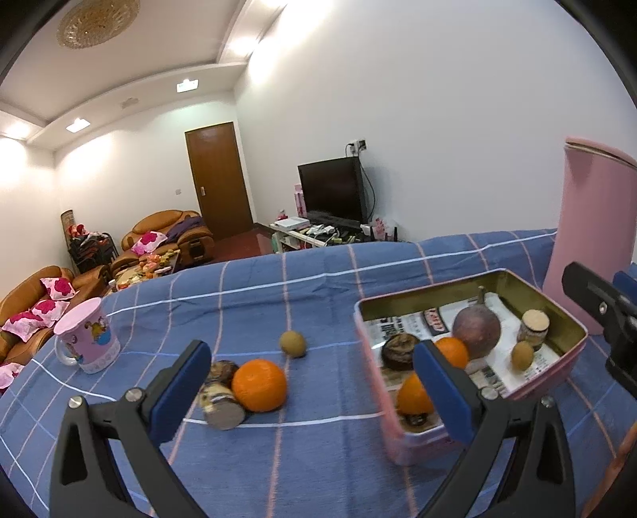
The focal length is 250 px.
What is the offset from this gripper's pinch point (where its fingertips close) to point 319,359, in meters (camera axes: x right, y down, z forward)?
(0.008, 0.051, 0.101)

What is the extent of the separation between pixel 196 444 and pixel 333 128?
1985 mm

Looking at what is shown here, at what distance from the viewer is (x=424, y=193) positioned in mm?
1191

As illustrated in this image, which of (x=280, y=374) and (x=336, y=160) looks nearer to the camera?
(x=280, y=374)

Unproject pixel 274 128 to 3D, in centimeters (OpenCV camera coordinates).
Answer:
(-44.8, -173.2, 254.2)

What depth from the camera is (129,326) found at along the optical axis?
1.038 ft

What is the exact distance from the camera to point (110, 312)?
0.347 metres

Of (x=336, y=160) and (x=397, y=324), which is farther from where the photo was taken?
(x=336, y=160)

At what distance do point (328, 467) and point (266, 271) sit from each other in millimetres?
243

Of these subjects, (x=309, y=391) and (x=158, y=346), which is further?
(x=158, y=346)

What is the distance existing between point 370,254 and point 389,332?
108 mm

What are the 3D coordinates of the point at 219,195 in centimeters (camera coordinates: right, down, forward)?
(-163.7, -135.8, 396.6)

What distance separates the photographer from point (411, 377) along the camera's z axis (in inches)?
6.17

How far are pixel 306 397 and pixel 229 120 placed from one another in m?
4.712

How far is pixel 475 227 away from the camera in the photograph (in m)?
0.975

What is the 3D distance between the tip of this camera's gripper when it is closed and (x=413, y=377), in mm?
88

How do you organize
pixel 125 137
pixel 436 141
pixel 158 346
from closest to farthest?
pixel 158 346, pixel 436 141, pixel 125 137

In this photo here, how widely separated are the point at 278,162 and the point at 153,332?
2853 millimetres

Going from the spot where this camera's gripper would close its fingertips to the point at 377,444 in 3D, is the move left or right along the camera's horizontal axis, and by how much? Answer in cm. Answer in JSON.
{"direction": "right", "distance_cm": 4.7}

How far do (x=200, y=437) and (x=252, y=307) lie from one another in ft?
0.561

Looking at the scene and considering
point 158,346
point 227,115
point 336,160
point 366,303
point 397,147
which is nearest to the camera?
point 366,303

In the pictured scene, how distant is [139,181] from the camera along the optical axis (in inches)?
124.20

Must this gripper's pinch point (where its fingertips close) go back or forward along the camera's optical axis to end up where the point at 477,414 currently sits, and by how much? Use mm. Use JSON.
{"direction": "back", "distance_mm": 76}

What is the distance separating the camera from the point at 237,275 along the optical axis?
32.0cm

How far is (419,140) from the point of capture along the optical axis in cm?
107.8

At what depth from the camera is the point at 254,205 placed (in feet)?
14.063

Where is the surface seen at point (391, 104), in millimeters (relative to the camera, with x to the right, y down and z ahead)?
(465, -975, 1113)
